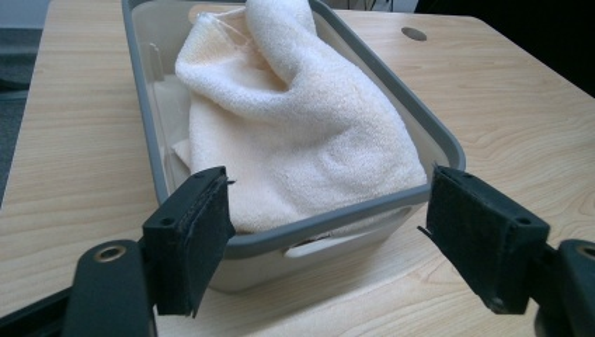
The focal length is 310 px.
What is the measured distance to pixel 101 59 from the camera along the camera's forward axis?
1.089 feet

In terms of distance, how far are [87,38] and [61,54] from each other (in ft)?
0.132

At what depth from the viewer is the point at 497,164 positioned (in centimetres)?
35.2

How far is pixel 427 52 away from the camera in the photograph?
51.2 cm

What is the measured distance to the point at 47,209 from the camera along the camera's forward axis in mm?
215

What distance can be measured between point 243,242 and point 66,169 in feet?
0.635

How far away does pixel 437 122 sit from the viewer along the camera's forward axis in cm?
22.3

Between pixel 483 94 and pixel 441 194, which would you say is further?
pixel 483 94

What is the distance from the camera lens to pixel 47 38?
33.5 cm

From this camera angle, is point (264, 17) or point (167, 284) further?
point (264, 17)

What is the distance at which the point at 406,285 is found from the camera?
0.233m

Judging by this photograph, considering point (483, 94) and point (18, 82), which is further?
point (18, 82)

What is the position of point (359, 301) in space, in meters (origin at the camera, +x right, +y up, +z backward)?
(0.045, -0.095, -0.218)

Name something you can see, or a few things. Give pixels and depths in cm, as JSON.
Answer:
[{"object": "bin", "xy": [428, 127], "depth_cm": 22.8}]

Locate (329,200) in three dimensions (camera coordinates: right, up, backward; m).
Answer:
(0.019, -0.019, -0.183)

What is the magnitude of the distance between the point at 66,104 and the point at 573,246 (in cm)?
35.6

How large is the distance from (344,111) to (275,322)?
14.2cm

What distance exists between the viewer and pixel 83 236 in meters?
0.208
